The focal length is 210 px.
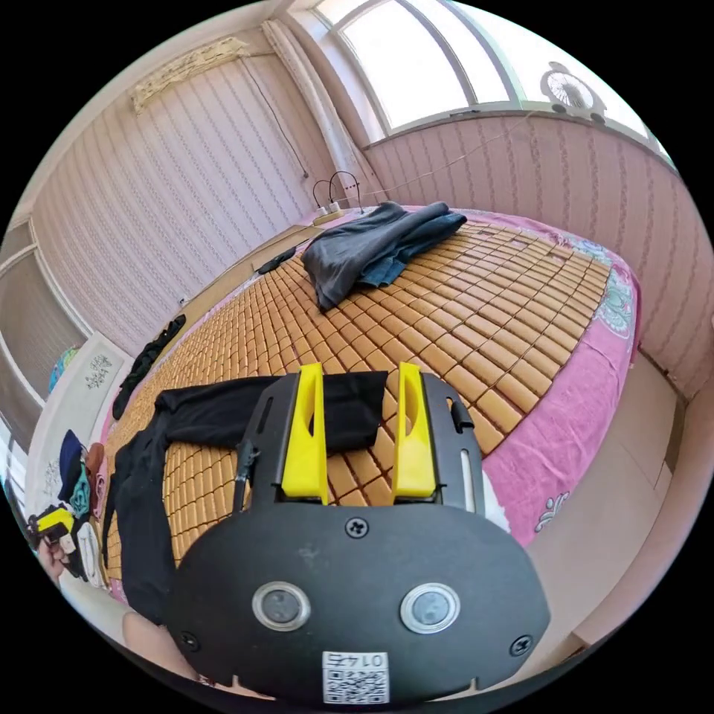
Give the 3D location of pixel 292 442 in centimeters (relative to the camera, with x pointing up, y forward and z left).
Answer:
(-2.9, 7.3, 2.3)

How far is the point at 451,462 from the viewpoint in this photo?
0.209 feet

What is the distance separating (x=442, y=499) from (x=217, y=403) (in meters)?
0.389

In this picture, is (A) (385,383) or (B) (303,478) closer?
(B) (303,478)

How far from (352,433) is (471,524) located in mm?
176

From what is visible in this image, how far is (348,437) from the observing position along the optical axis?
0.684ft

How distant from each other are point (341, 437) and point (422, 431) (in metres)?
0.150

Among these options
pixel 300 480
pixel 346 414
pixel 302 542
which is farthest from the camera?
pixel 346 414

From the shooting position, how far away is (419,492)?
57mm

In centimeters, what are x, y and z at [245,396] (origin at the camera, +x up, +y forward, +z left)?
(-5.3, 31.8, 18.0)

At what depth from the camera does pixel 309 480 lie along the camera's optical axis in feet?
0.201

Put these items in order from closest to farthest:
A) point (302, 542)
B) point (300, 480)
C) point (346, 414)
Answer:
point (302, 542)
point (300, 480)
point (346, 414)

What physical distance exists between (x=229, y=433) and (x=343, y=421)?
18.6 cm

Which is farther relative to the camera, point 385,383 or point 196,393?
point 196,393

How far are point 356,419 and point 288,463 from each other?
6.29 inches

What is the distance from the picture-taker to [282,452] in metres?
0.069

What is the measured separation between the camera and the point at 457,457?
0.213ft

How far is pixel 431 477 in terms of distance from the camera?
60mm

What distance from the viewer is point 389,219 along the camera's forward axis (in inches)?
18.65

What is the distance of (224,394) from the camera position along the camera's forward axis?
0.335 metres

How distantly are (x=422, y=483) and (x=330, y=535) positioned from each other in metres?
0.033

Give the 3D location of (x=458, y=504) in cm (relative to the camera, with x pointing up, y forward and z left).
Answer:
(-4.3, 5.1, -3.2)
